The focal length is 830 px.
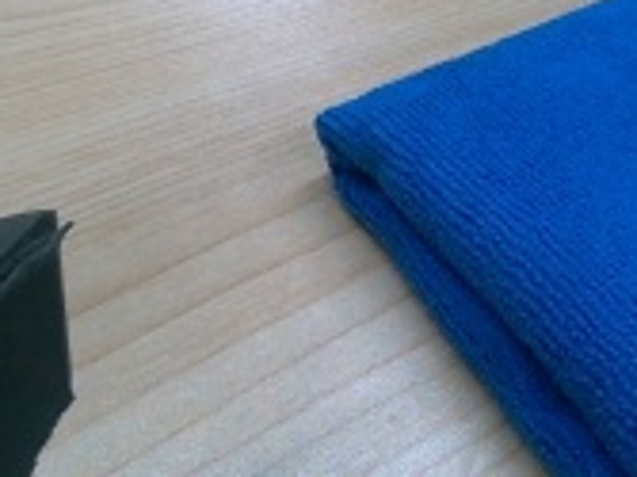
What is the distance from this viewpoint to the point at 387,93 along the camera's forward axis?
0.552ft

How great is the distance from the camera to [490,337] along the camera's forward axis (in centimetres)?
15.0

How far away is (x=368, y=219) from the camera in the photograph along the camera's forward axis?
0.169 m

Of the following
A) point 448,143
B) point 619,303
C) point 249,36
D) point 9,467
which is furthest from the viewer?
point 249,36

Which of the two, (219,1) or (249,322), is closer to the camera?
(249,322)

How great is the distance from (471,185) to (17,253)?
0.298 ft

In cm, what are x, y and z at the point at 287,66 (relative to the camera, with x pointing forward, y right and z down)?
(20.2, -0.8, -4.2)

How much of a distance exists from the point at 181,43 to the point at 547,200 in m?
0.101

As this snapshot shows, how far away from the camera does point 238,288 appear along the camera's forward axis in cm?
16.4

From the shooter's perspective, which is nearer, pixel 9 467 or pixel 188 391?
pixel 9 467

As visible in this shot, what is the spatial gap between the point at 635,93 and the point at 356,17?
7.5 cm

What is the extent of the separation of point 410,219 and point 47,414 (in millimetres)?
87

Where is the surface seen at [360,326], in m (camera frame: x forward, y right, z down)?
(0.161, 0.008, 0.017)

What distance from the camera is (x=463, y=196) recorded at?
151 millimetres

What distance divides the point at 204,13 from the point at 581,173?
0.106m

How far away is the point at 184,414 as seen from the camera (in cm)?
14.8

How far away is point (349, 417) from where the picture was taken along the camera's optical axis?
0.150m

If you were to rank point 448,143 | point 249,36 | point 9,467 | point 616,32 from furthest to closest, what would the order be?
1. point 249,36
2. point 616,32
3. point 448,143
4. point 9,467

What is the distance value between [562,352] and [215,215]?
0.247 feet

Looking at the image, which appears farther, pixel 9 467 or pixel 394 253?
pixel 394 253

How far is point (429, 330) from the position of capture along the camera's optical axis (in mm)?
162

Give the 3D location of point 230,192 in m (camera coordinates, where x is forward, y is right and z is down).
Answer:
(0.177, -0.019, -0.010)

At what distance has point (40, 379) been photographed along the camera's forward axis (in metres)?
0.086
